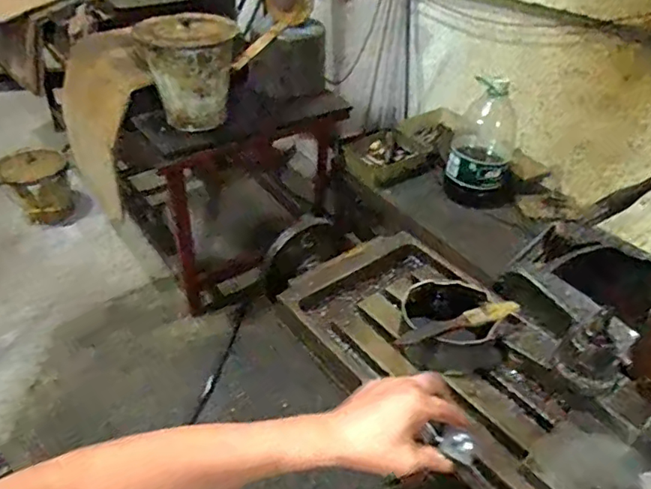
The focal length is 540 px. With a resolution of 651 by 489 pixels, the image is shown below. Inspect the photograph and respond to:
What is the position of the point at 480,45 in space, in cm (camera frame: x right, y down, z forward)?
(55.5, -71.4, 193.0)

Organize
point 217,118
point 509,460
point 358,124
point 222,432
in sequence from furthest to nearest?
1. point 358,124
2. point 217,118
3. point 509,460
4. point 222,432

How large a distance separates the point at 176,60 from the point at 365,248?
0.789m

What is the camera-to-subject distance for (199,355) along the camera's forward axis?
5.745 feet

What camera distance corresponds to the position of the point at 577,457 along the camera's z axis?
0.524 meters

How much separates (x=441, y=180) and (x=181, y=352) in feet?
3.314

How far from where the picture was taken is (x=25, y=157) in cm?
198.8

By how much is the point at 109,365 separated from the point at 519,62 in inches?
66.06

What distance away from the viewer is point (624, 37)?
4.920 ft

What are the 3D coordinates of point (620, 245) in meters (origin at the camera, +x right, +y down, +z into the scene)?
(0.439, 0.002, 0.801)

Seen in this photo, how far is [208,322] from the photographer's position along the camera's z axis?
5.969 feet

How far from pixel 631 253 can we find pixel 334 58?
5.507ft

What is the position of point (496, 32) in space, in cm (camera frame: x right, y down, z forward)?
(59.0, -73.3, 186.1)

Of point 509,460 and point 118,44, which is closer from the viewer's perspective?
point 509,460

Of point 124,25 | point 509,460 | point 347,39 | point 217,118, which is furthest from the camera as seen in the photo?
point 347,39

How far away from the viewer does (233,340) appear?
5.753ft

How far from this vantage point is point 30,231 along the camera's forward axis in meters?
2.124

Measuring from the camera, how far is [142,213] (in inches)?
86.33

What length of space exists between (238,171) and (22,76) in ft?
3.341

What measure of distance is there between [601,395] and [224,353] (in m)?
1.357

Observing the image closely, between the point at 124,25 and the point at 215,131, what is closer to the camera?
the point at 215,131

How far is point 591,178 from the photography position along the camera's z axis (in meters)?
1.722

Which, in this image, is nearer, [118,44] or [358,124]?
[118,44]
